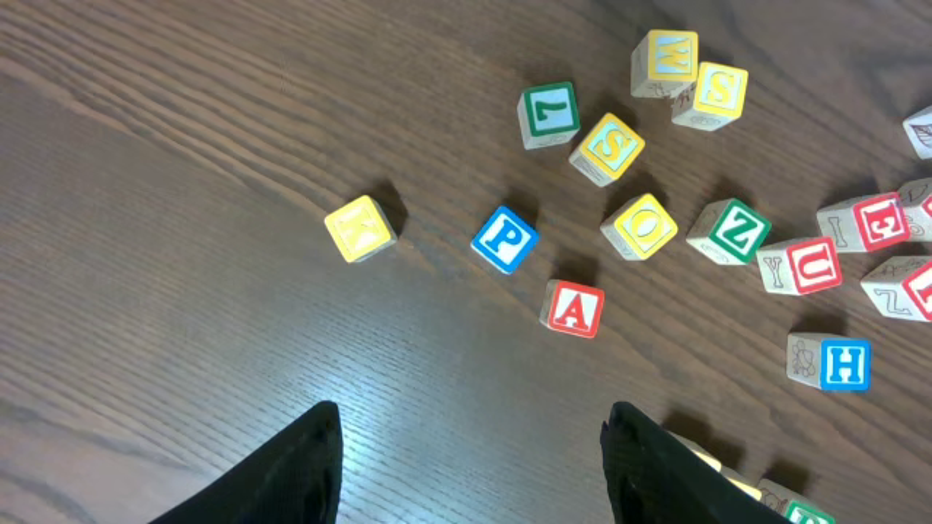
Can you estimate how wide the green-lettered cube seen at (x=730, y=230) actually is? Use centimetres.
3.8 centimetres.
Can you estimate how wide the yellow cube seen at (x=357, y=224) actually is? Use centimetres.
3.1 centimetres.
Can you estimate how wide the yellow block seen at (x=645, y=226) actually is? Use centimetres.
2.9 centimetres.
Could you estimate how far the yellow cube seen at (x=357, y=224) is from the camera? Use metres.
0.276 metres.
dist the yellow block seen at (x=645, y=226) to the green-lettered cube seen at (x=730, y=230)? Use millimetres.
51 millimetres.
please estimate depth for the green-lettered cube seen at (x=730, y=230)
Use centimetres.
28.1 centimetres.
